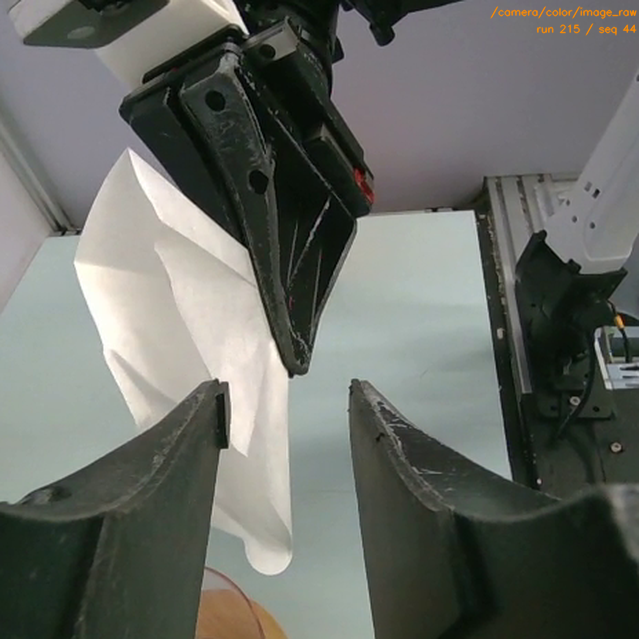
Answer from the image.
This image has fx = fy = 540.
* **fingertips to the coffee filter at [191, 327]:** 0.04 metres.
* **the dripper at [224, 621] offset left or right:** Left by 0.04 metres.
